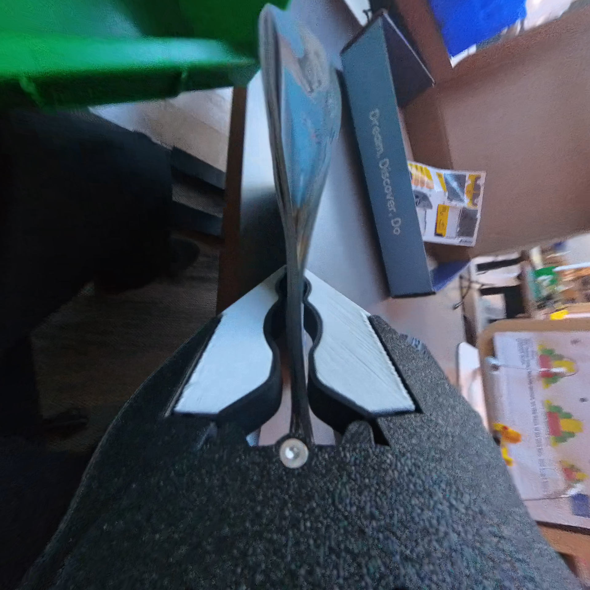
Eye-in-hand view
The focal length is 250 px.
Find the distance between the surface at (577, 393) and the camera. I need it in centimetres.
37.4 cm.
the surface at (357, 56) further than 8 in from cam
Yes.
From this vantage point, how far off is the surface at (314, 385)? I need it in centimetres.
7.2 cm.
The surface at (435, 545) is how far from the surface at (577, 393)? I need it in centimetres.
53.5 cm.
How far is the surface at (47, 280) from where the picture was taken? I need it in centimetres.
22.1 cm.
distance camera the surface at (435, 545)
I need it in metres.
0.040 m.
